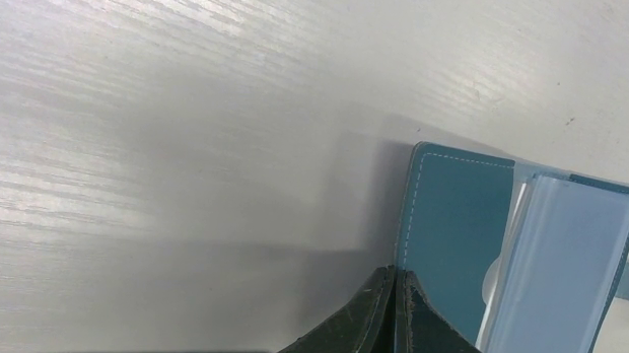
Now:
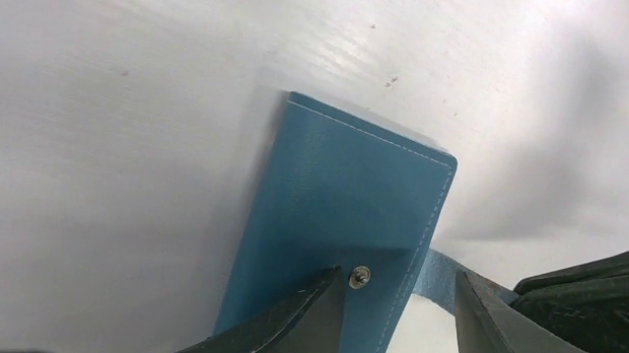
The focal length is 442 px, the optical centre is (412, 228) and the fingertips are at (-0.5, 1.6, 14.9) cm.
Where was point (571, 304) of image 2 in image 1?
out of view
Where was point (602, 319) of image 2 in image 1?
out of view
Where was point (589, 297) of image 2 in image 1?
out of view
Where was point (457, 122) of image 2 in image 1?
[619, 148]
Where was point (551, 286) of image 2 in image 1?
out of view
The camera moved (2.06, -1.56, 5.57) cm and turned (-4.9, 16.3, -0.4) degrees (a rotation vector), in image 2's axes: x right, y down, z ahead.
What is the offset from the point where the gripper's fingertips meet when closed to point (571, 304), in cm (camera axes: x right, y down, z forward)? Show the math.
Match in image 1: out of view, so can't triangulate
Depth ~ 15.6 cm
Right of the camera = (x - centre x) * depth / focal length = (571 - 412) * 15.6 / 442 = 5.6 cm
Down from the camera = (y - centre y) * depth / focal length = (304 - 228) * 15.6 / 442 = 2.7 cm
From the fingertips = (right, down, depth) - fingertips = (5.6, 2.7, 15.6) - (-0.5, 1.6, 14.9) = (6.1, 1.1, 0.7) cm
Between the fingers? no
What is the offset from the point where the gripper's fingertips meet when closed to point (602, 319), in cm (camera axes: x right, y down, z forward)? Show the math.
Match in image 1: out of view, so can't triangulate
Depth ~ 15.7 cm
Right of the camera = (x - centre x) * depth / focal length = (602 - 412) * 15.7 / 442 = 6.7 cm
Down from the camera = (y - centre y) * depth / focal length = (319 - 228) * 15.7 / 442 = 3.2 cm
From the fingertips = (right, down, depth) - fingertips = (6.7, 3.2, 15.7) - (-0.5, 1.6, 14.9) = (7.2, 1.6, 0.8) cm
Between the fingers? no
